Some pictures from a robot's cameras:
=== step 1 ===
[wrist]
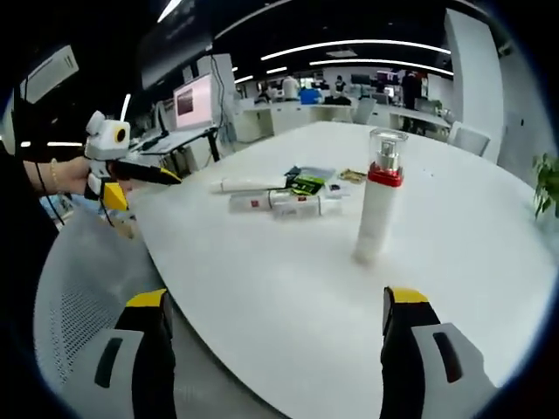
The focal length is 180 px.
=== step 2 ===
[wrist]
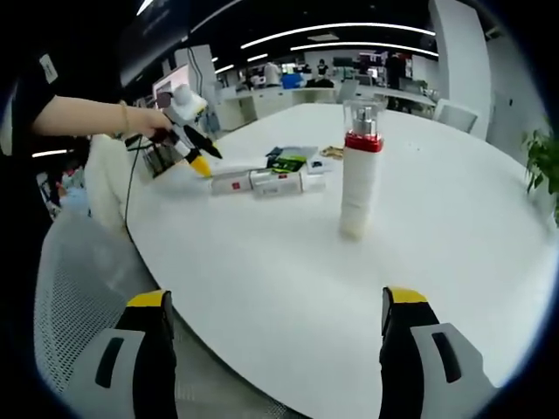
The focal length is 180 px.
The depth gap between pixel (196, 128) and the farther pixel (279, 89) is 80.1 inches.
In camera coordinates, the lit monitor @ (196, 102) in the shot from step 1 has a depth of 26.6 inches.
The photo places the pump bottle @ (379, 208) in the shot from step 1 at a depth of 6.8 inches.
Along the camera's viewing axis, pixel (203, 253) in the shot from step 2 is 9.9 inches out.
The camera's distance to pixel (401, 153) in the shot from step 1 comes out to 5.6 inches.
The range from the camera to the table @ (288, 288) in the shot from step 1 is 8.6 inches.
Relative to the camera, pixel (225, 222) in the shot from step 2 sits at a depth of 11.7 inches.
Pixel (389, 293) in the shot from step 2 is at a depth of 3.3 inches.
